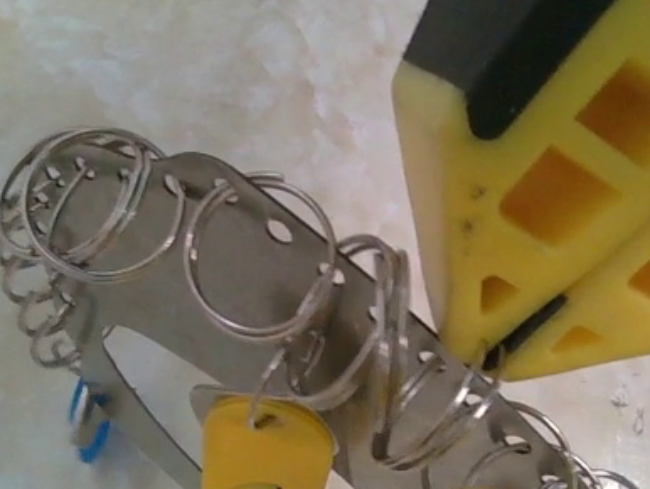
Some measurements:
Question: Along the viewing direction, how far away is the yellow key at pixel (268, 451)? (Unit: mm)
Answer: Depth: 112 mm.

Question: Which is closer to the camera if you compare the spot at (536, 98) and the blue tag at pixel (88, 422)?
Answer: The spot at (536, 98) is closest.

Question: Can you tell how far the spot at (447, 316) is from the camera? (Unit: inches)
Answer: The depth is 3.3 in.

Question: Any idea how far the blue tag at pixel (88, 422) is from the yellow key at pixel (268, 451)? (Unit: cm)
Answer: Approximately 12.2 cm.

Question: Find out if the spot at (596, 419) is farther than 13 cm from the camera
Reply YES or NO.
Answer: YES

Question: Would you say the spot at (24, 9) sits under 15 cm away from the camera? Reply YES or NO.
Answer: NO

